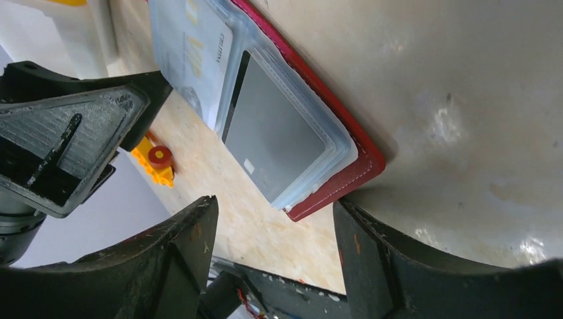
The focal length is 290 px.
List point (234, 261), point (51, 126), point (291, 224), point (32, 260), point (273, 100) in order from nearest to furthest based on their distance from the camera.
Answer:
point (273, 100), point (51, 126), point (291, 224), point (234, 261), point (32, 260)

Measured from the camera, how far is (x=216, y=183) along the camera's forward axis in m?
0.29

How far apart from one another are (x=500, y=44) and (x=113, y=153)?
0.615ft

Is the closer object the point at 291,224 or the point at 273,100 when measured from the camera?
the point at 273,100

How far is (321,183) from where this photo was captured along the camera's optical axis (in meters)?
0.14

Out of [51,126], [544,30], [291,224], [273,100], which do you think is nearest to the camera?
[544,30]

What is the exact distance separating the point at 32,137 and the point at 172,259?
0.436 ft

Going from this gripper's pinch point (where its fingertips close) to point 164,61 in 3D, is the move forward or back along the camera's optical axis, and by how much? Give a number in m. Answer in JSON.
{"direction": "forward", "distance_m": 0.043}

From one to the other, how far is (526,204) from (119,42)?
31.4 cm

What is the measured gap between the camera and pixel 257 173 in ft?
0.56

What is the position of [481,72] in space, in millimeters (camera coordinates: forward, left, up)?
(72, -51, 23)

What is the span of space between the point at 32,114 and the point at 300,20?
0.494ft

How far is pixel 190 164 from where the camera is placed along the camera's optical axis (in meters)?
0.32

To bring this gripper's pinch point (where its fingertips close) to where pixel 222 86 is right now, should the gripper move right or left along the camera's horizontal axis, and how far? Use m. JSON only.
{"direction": "left", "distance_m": 0.027}

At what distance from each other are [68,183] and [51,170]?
11 millimetres

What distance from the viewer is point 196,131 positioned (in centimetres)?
25.0

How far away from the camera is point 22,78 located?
201 mm

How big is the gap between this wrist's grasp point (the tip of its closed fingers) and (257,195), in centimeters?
7.9

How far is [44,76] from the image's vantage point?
206 millimetres

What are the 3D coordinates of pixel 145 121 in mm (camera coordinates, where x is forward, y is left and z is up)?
(226, 108, 31)

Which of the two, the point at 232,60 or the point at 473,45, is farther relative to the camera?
the point at 232,60

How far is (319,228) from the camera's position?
0.18 meters

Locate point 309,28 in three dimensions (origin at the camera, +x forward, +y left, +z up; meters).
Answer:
(0.104, -0.010, 0.048)

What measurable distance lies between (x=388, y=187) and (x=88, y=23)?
9.09 inches

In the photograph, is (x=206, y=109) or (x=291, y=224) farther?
(x=291, y=224)

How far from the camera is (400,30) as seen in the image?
0.08 metres

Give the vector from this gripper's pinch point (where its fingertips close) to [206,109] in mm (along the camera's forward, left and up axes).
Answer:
(31, 43, 53)
